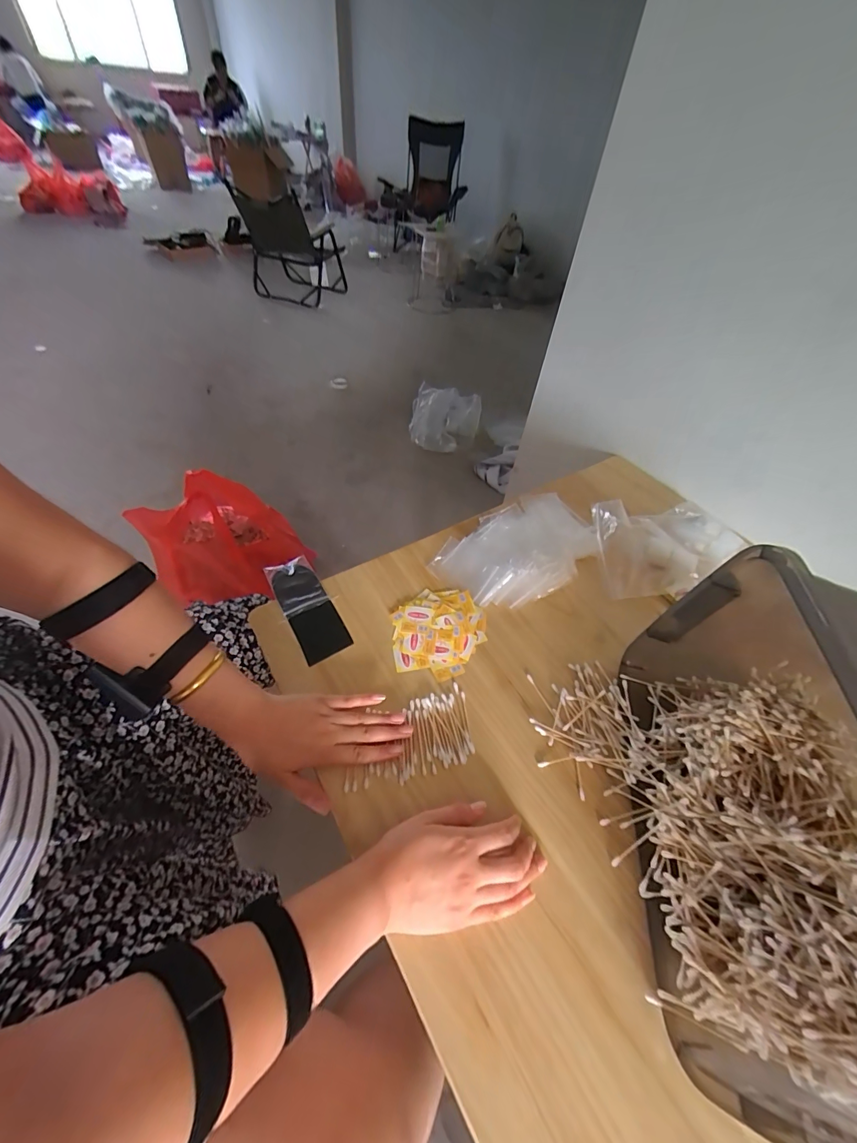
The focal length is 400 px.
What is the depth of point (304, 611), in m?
0.556
